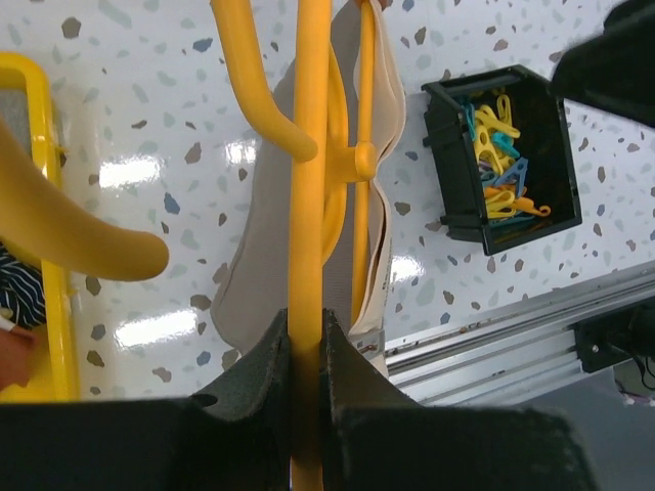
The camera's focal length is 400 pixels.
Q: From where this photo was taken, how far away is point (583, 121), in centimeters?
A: 49.5 cm
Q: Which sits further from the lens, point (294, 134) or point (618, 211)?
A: point (618, 211)
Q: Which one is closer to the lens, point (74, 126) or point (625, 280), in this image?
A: point (74, 126)
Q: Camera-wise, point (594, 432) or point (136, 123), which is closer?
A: point (136, 123)
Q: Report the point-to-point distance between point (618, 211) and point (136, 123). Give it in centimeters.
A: 58.4 cm
